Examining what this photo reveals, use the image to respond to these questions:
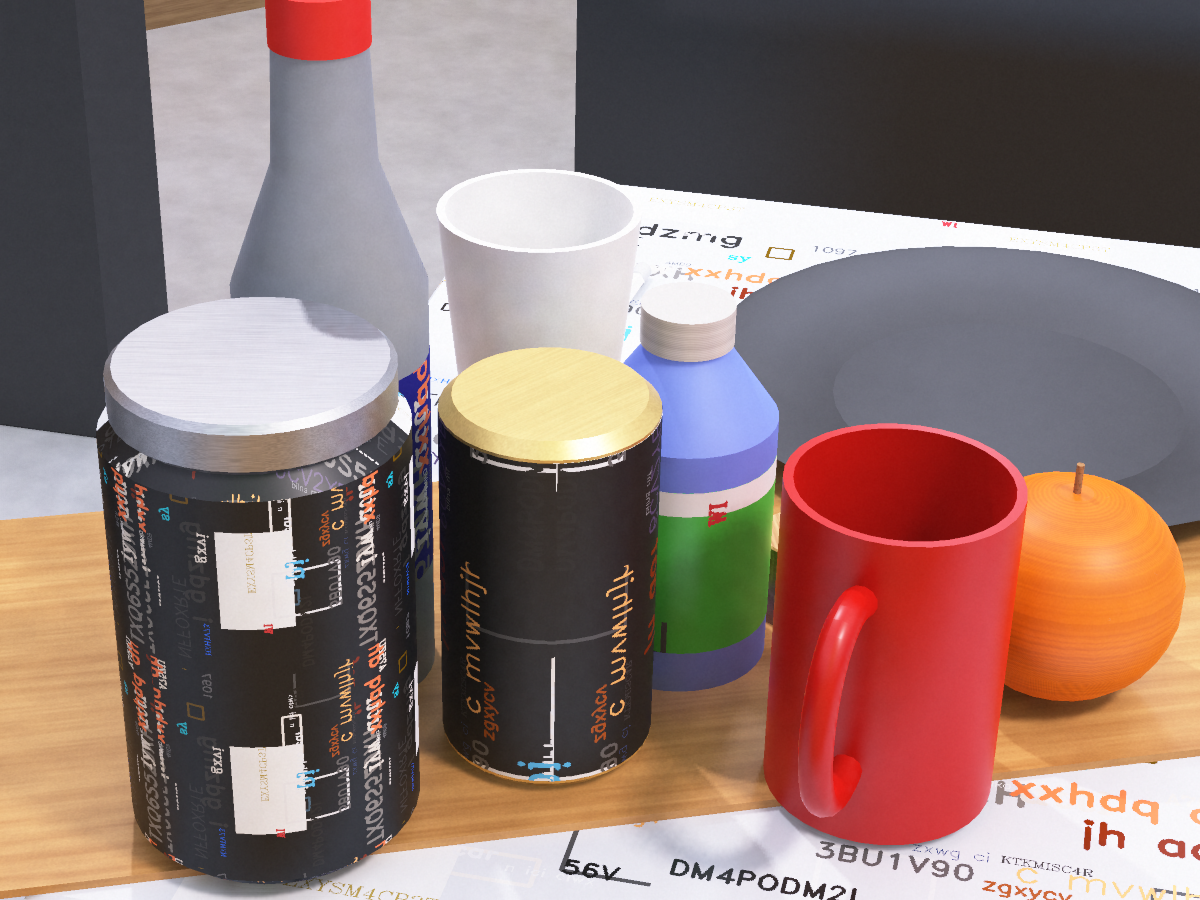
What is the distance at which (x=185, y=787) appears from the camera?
2.175ft

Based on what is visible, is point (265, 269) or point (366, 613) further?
point (265, 269)

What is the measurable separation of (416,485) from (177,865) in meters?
0.137

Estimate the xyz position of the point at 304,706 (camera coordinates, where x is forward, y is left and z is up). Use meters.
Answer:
(0.646, 0.081, -0.071)

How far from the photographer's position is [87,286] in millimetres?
2258

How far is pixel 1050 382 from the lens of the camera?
0.954 meters

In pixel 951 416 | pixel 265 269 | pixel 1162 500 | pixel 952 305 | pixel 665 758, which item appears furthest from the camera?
pixel 952 305

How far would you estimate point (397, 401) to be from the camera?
0.643 m

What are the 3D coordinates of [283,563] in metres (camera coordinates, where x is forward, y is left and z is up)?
(0.622, 0.084, -0.030)

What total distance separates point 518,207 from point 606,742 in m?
0.242

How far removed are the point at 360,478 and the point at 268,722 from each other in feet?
0.250

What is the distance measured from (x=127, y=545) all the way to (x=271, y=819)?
3.56 inches

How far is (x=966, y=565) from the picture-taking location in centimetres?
65.7

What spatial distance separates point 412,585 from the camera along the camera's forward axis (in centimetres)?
66.9

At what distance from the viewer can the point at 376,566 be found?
64.1 centimetres

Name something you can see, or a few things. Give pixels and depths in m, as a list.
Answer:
- jar (263, 585): 0.624 m
- bottle (707, 488): 0.732 m

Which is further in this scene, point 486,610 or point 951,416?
point 951,416

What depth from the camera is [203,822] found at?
26.23 inches
